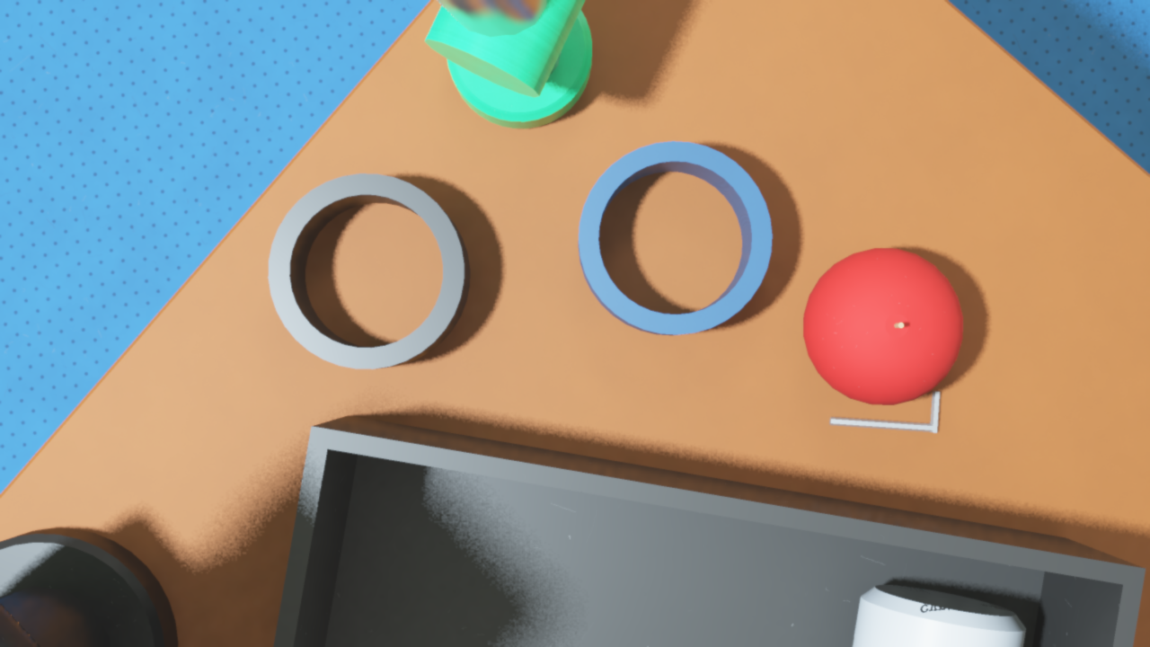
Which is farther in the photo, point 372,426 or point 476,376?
point 476,376

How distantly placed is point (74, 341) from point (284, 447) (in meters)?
0.870

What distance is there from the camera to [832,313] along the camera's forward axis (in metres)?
0.794

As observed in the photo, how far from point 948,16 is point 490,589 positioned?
0.384m

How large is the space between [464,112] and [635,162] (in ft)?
0.344

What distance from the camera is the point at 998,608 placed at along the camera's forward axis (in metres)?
0.813

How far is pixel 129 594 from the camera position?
819 mm

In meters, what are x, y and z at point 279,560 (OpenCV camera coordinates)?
(-0.154, 0.124, 0.854)

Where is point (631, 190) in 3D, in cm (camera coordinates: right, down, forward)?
(2.9, -7.0, 85.7)

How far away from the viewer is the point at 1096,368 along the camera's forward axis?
2.807 ft

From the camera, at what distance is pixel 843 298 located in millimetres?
792

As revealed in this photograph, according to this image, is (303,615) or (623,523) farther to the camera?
(623,523)

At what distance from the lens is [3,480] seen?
1.647 m

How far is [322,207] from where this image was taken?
31.83 inches

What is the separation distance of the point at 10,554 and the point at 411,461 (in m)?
0.232

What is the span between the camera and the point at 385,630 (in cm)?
85.0

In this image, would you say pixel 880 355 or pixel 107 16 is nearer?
pixel 880 355
